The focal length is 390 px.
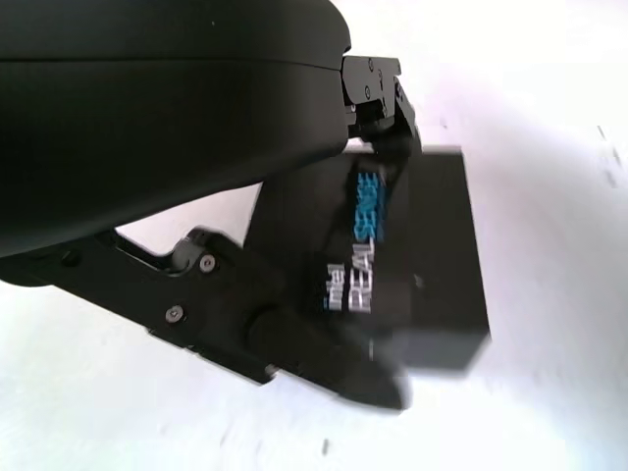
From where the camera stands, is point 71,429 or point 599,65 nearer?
point 71,429

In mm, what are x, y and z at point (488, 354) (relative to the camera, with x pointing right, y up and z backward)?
(83, -58, -182)

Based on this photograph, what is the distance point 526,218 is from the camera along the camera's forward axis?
0.749 feet

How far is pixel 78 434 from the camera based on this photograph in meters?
0.163

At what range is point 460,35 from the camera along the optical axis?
12.93 inches

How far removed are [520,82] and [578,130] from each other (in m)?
0.058

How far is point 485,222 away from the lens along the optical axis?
22.7 cm

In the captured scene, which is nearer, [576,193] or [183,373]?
[183,373]

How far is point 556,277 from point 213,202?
19.8cm

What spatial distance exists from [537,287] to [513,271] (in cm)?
1.4

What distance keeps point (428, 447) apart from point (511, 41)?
0.319m

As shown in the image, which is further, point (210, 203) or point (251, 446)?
point (210, 203)

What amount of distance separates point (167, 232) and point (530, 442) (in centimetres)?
20.6

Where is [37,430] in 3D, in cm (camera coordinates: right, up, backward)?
(-11.9, -8.6, -16.5)

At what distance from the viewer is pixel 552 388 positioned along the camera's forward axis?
0.172 metres

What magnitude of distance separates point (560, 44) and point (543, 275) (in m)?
0.222

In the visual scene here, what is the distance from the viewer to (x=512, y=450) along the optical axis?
0.158 metres

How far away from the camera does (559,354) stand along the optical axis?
0.593 feet

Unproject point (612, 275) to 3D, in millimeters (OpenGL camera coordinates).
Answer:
(161, -23, -205)

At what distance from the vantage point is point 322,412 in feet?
0.545

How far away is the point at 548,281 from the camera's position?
0.205m
